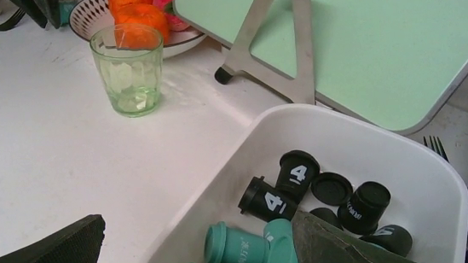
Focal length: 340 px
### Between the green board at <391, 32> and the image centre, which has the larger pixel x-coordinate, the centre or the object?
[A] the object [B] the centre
[A]

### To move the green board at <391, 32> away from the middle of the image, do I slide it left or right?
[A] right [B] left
[A]

